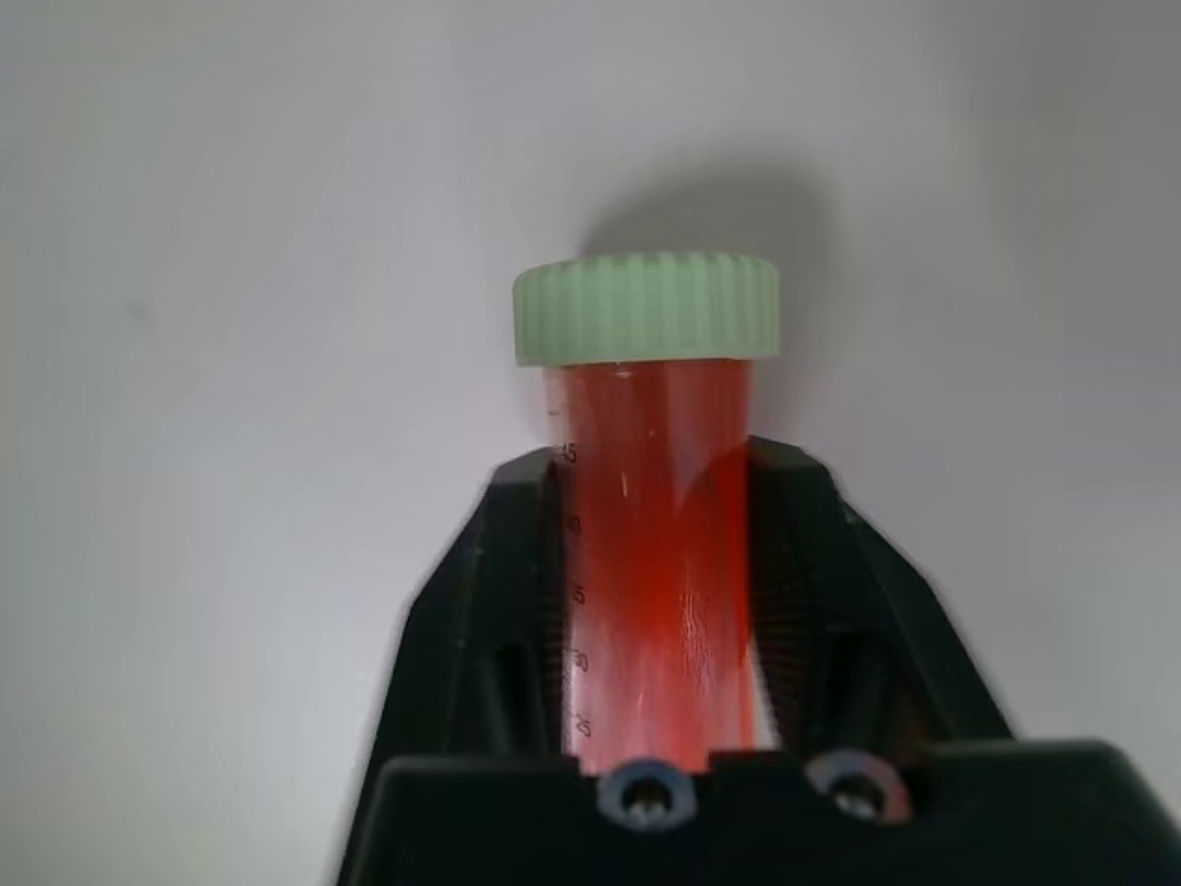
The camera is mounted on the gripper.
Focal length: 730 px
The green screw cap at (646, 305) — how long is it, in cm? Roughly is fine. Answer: ~3 cm
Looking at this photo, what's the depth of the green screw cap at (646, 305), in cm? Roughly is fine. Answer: ~8 cm
